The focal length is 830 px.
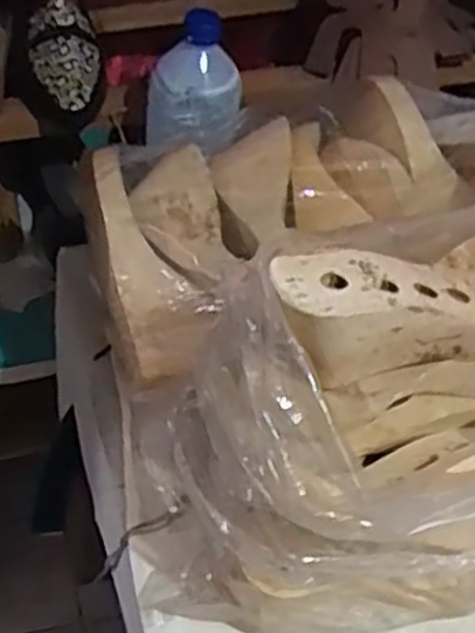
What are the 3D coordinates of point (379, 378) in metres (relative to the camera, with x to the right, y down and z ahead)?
(0.090, 0.040, 0.543)

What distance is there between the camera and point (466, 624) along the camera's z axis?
0.598 metres

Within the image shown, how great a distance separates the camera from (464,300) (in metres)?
0.533

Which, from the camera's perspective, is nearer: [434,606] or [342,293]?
[342,293]

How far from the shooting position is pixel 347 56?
35.84 inches

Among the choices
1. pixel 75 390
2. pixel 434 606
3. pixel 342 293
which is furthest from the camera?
pixel 75 390

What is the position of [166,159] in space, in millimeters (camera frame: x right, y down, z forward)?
(-59, -126, 689)

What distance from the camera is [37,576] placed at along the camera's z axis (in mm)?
1211

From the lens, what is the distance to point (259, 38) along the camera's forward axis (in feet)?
3.427

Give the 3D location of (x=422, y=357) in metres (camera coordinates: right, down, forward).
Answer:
(0.115, 0.027, 0.535)

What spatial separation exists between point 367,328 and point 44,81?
0.460 metres

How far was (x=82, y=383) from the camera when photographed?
2.805 ft

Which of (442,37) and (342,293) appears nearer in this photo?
(342,293)

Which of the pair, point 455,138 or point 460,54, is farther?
point 460,54

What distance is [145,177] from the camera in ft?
2.249

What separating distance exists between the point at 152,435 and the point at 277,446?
0.570ft

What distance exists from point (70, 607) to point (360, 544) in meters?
0.870

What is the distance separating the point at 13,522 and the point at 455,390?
834mm

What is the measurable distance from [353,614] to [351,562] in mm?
113

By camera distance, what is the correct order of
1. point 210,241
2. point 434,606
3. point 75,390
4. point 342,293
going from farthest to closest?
1. point 75,390
2. point 210,241
3. point 434,606
4. point 342,293

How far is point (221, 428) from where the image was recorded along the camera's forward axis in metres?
0.495

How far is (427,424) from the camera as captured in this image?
59.5 centimetres

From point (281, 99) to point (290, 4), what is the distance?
0.592ft
